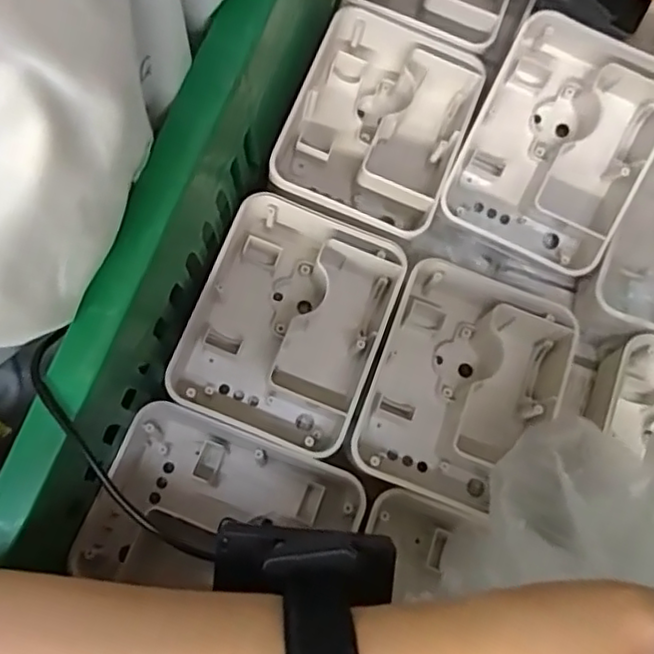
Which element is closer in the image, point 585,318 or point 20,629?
point 20,629

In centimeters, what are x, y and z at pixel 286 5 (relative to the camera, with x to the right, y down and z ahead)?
(-2.6, -19.7, 38.8)

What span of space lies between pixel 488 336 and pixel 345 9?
0.705ft

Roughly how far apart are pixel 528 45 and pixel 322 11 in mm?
129

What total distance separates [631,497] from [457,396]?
132mm

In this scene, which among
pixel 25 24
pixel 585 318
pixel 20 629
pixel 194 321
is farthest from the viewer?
pixel 585 318

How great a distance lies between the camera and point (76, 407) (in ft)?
0.84

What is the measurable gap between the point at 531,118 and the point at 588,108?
0.03m

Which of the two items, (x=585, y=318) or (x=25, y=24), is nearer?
(x=25, y=24)

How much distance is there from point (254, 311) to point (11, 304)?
17.1cm

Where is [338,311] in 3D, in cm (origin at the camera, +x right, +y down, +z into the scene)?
(0.6, -0.9, 37.9)

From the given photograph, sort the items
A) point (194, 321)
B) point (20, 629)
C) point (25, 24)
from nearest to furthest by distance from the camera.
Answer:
point (25, 24), point (20, 629), point (194, 321)

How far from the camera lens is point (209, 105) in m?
0.29

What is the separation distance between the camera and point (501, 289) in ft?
1.21

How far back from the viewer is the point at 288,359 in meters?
0.37

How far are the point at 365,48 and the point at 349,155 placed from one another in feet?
0.24

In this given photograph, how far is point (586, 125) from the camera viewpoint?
404 millimetres

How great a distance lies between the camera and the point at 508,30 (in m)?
0.46

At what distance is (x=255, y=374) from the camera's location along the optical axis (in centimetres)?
36.6

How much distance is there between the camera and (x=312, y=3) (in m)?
0.40

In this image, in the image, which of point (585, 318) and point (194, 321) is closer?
point (194, 321)

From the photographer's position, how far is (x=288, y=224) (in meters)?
0.38

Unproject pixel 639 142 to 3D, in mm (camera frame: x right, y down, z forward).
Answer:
(187, -111, 396)
